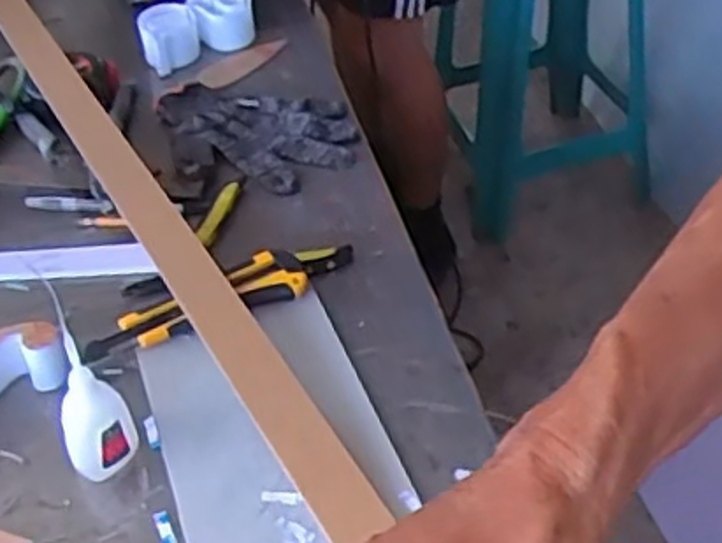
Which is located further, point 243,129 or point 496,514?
point 243,129

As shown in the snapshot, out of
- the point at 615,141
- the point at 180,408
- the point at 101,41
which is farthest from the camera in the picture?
the point at 615,141

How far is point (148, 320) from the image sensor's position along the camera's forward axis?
2.266 ft

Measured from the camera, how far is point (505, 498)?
0.29 m

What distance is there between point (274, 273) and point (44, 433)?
19.7 centimetres

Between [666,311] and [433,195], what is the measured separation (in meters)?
1.47

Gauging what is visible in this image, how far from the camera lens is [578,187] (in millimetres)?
1914

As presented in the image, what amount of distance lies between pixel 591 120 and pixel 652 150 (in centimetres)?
43.3

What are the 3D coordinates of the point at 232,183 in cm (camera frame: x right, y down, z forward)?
(-10.9, -7.5, 82.4)

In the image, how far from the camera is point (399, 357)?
0.69 m

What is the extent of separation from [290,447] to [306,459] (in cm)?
1.3

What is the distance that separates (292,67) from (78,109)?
8.79 inches

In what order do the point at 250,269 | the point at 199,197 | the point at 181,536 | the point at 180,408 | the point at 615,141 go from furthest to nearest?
the point at 615,141 → the point at 199,197 → the point at 250,269 → the point at 180,408 → the point at 181,536

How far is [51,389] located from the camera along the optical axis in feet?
2.18

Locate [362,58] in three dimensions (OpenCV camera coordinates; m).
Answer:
(0.003, -0.334, 1.526)

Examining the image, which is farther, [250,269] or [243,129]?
[243,129]

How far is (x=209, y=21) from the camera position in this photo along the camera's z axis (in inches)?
39.58

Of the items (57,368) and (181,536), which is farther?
(57,368)

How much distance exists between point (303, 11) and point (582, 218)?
0.94 metres

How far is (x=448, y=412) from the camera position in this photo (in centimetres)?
64.8

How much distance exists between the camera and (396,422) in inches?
25.25

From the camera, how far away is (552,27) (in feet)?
6.57

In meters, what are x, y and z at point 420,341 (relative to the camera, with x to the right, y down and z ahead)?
(0.042, 0.050, 0.696)
